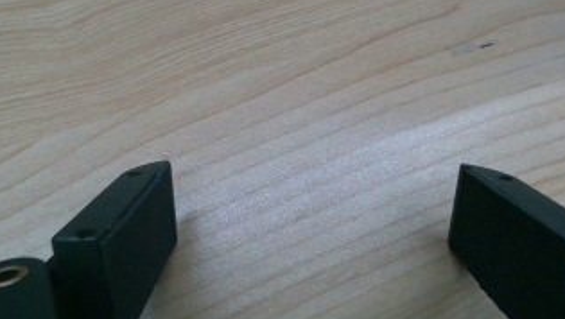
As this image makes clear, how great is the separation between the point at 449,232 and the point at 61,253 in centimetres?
9.3

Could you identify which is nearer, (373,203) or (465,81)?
(373,203)

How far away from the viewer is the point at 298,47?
5.50 inches

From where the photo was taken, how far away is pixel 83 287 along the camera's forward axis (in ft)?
0.19

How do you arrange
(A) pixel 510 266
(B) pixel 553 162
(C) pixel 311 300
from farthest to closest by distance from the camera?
(B) pixel 553 162
(C) pixel 311 300
(A) pixel 510 266

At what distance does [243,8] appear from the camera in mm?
149

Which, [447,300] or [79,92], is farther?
[79,92]

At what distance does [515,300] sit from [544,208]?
1.8 centimetres

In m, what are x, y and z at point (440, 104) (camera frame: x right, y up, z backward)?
(0.052, 0.018, -0.128)

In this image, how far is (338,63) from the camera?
5.36 inches

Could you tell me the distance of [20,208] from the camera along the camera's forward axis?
0.354ft

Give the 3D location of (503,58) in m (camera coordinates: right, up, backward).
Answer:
(0.078, 0.036, -0.139)

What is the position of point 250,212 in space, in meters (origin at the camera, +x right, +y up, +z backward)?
(-0.009, -0.015, -0.109)

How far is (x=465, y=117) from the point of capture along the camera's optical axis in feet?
0.41

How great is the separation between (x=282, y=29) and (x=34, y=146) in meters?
0.09

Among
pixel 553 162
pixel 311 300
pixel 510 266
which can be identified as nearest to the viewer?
pixel 510 266

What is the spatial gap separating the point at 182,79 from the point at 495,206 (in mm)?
101

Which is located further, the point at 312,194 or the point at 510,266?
the point at 312,194

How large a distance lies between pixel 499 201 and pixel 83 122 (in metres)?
0.12

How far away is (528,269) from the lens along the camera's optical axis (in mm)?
68

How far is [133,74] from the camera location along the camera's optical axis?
13.2cm

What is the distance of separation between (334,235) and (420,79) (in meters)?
0.06

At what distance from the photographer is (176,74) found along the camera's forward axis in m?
0.13
